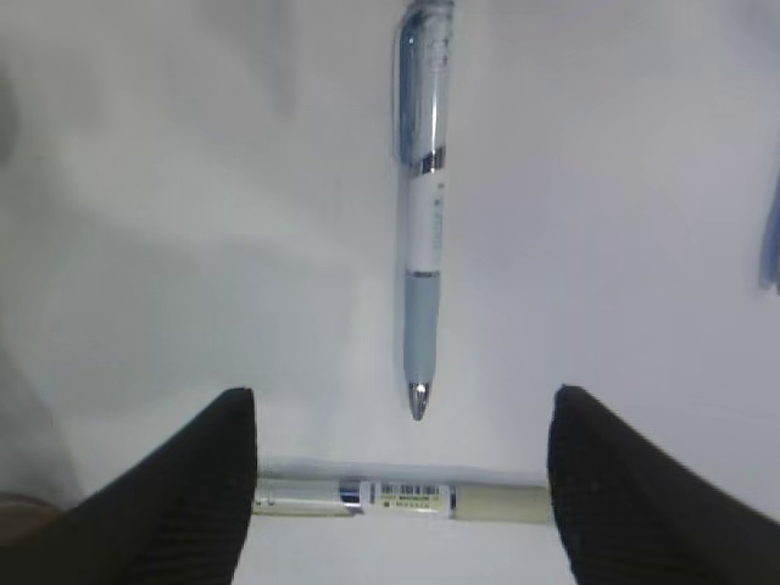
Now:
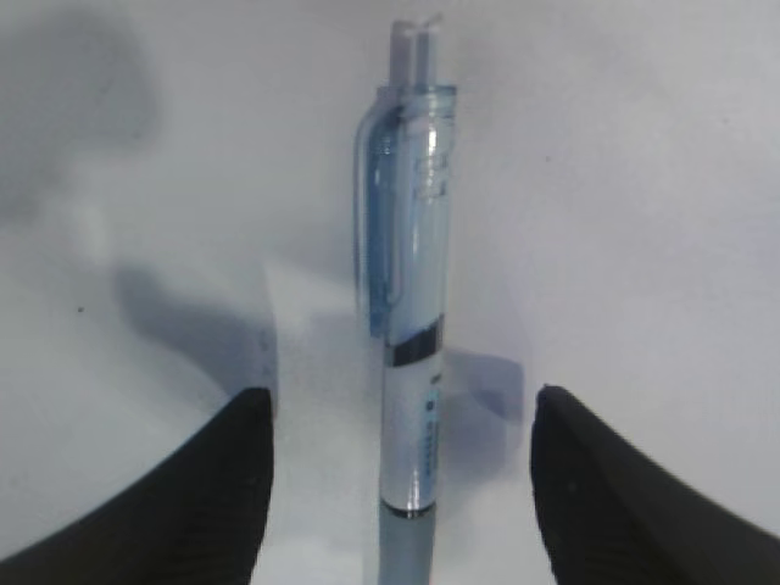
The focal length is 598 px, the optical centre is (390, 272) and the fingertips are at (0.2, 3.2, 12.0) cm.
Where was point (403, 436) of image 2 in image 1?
[419, 221]
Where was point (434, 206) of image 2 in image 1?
[439, 72]
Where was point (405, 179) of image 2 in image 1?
[422, 53]
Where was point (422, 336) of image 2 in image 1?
[431, 157]
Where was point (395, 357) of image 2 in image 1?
[415, 171]
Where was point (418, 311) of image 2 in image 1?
[429, 141]
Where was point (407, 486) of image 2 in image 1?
[421, 255]
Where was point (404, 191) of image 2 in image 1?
[421, 60]
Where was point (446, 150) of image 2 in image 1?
[447, 37]
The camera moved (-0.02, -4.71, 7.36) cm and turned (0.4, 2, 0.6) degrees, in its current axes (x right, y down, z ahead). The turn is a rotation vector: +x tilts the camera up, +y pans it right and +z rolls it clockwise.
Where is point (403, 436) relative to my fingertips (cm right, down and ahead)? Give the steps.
In image 1: (419, 221)
Lens distortion: small
Corrected for the turn = (419, 221) rotated by (-0.4, -2, -0.6) degrees = (398, 225)
Parallax in y = 225 - 436 = -211 px
Pixels from centre = 225 - 272 = -47 px
Depth = (focal length * move down - pixels from centre * move ahead) / parallax = (598 * (-4.71) - (-47) * 7.36) / (-211) = (-2816.58 - (-345.92)) / (-211) = -2470.66 / (-211) = 11.7 cm
Right of the camera = (x - centre x) * depth / focal length = (403 - 390) * 11.7 / 598 = 0.3 cm
Down from the camera = (y - centre y) * depth / focal length = (436 - 272) * 11.7 / 598 = 3.2 cm
From the fingertips = (right, down, depth) - fingertips = (0.3, 3.2, 11.7) - (0.2, 3.2, 12.0) = (0.1, 0.0, -0.3) cm
Would the fingertips close on that exact spot? yes
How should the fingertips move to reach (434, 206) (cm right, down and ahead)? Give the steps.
In image 1: (439, 72)
Lens distortion: small
Corrected for the turn = (439, 72) rotated by (-0.4, -2, -0.6) degrees = (416, 77)
Parallax in y = 77 - 206 = -129 px
Pixels from centre = 77 - 272 = -195 px
Depth = (focal length * move down - pixels from centre * move ahead) / parallax = (598 * (-4.71) - (-195) * 7.36) / (-129) = (-2816.58 - (-1435.2)) / (-129) = -1381.38 / (-129) = 10.7 cm
Right of the camera = (x - centre x) * depth / focal length = (434 - 390) * 10.7 / 598 = 0.8 cm
Down from the camera = (y - centre y) * depth / focal length = (206 - 272) * 10.7 / 598 = -1.2 cm
From the fingertips = (right, down, depth) - fingertips = (0.8, -1.2, 10.7) - (0.2, 3.2, 12.0) = (0.6, -4.4, -1.3) cm
Would the fingertips close on that exact spot? no
